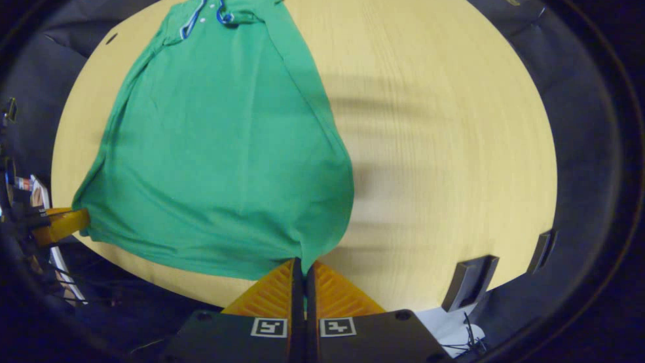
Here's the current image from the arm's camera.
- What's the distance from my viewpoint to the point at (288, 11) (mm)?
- 196 millimeters
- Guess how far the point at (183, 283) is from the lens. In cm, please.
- 17.5 centimeters
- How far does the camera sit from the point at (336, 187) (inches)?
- 6.8 inches
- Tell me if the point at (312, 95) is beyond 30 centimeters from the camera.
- nope
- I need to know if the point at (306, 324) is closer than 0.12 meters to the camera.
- yep
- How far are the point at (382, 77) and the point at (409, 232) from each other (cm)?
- 17.2 centimeters
